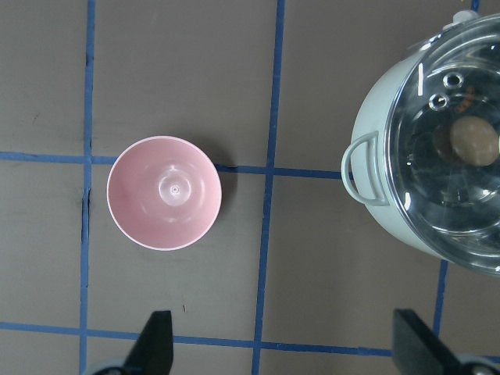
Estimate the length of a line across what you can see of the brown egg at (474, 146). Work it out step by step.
Real span ≈ 5.5 cm
Opposite edges: (474, 116), (474, 165)
Span in pixels = 165 - 116 = 49 px
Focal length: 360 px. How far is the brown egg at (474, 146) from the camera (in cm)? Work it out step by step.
Depth = focal length * real span / span in pixels = 360 * 5.5 / 49 = 40.4 cm
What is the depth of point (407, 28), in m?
0.451
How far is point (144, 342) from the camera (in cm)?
12.0
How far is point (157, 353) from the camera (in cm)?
12.4
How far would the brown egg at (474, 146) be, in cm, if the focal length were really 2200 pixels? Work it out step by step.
Depth = focal length * real span / span in pixels = 2200 * 5.5 / 49 = 246.9 cm
